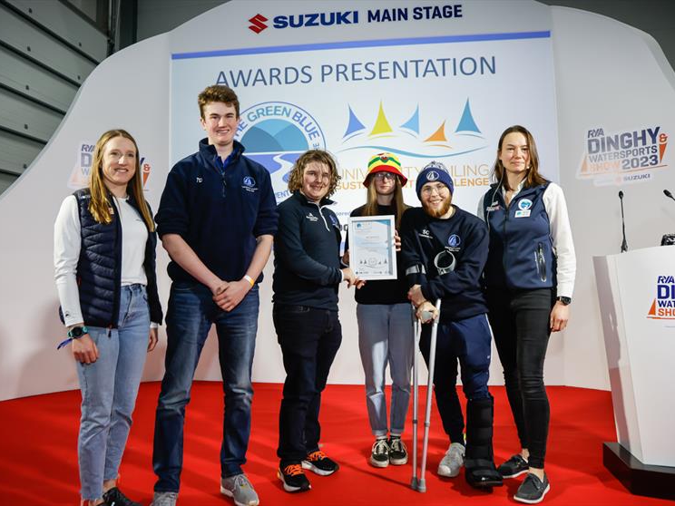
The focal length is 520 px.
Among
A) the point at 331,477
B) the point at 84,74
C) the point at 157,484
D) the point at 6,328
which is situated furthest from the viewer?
the point at 84,74

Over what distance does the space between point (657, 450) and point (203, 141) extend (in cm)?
243

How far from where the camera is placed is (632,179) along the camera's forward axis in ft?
15.3

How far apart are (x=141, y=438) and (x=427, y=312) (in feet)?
6.80

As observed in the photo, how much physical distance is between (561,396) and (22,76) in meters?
5.99

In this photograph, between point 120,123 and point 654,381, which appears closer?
point 654,381

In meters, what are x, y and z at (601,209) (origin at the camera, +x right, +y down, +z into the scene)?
(2.40, -0.40, 4.73)

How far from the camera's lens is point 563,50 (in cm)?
485

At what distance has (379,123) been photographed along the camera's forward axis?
5.09m

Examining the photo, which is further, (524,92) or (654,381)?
(524,92)

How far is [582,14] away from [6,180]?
577 cm

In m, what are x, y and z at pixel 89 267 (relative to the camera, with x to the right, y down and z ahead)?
(-0.93, 0.06, 1.97)

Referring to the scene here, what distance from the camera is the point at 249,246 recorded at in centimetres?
224

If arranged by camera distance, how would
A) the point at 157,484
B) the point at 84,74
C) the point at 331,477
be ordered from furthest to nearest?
1. the point at 84,74
2. the point at 331,477
3. the point at 157,484

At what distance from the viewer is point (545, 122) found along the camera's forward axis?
484 centimetres

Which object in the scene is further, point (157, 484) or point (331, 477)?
point (331, 477)

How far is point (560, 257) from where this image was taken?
237 cm

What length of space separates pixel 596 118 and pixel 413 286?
334cm

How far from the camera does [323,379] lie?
2702mm

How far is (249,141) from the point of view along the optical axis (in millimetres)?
5201

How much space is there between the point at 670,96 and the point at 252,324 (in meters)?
4.37

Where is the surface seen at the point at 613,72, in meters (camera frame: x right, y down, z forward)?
(2.51, -1.64, 4.74)

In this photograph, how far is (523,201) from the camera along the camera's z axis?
95.2 inches
